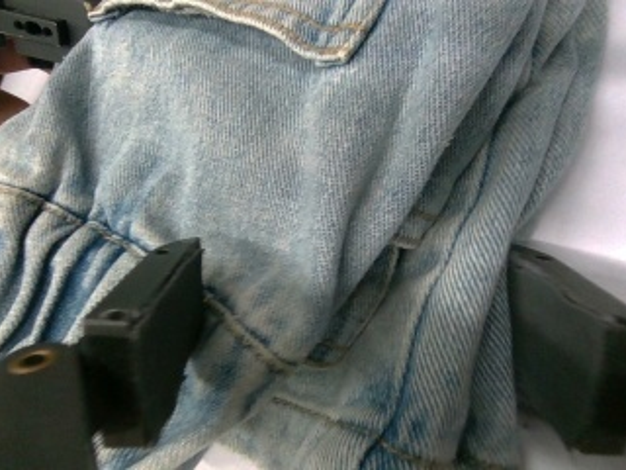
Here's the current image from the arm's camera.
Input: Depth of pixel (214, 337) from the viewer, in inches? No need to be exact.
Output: Looks like 4 in.
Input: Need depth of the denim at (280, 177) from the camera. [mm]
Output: Close to 107 mm.
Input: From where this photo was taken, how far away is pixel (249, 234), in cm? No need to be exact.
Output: It's roughly 9 cm from the lens.
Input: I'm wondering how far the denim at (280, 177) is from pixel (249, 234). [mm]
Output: roughly 20 mm
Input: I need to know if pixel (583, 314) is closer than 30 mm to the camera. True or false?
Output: False.
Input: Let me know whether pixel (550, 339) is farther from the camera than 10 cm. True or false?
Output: False.
